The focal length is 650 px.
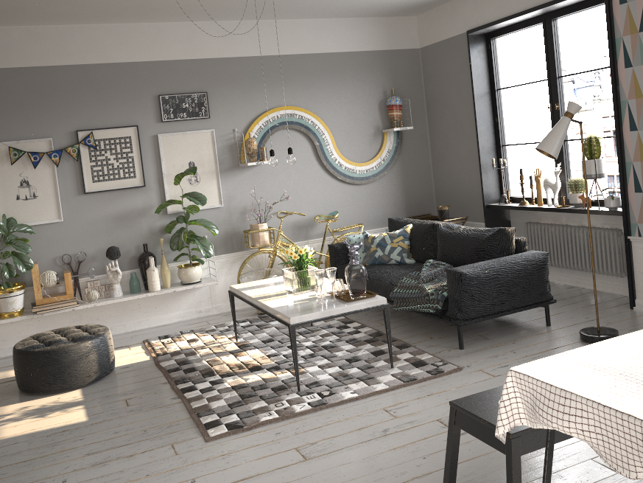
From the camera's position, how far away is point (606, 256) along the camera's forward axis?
5.84 meters

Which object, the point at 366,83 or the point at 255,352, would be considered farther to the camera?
the point at 366,83

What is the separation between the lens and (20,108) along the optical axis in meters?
5.90

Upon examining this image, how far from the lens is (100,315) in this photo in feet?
20.9

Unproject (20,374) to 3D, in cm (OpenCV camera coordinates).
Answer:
(-222, 98, 486)

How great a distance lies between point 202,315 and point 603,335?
150 inches

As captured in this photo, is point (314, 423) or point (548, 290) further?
point (548, 290)

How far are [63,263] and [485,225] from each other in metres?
4.27

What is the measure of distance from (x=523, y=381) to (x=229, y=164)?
16.6 feet

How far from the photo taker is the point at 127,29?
622 centimetres

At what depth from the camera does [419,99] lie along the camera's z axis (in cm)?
760

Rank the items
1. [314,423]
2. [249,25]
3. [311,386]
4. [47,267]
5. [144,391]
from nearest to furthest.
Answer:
[314,423], [311,386], [144,391], [47,267], [249,25]

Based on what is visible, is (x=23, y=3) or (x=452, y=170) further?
(x=452, y=170)

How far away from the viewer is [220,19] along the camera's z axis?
650cm

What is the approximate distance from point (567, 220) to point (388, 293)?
2031mm

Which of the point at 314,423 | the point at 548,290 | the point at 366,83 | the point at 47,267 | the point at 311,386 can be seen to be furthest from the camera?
the point at 366,83

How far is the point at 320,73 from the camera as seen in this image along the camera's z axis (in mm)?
7067

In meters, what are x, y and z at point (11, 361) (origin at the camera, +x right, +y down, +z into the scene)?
(-2.75, 1.06, 5.83)

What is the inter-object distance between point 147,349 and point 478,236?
298 centimetres

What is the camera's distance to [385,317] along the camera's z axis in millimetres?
4509

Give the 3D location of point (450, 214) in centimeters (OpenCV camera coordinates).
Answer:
(149, -31, 756)

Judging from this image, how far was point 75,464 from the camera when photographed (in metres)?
3.65

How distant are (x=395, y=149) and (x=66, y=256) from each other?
373 centimetres
